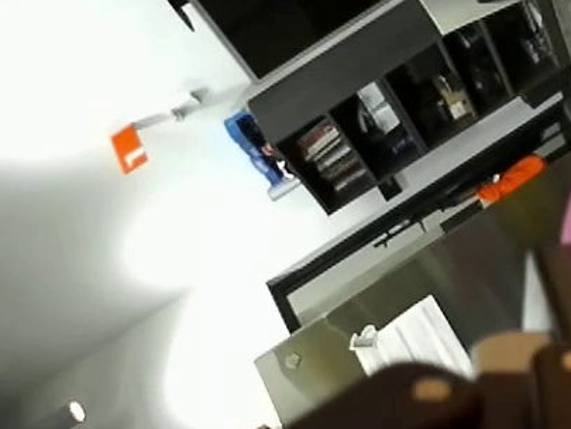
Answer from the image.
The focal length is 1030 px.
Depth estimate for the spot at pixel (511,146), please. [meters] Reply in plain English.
Looks like 5.00 m.
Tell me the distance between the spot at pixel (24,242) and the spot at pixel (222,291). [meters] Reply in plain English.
Straight line: 1.27 m.
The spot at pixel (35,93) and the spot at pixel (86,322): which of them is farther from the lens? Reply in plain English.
I'd go with the spot at pixel (86,322).
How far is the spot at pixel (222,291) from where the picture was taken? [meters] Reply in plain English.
About 6.55 m.
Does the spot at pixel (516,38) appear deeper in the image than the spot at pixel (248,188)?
No.
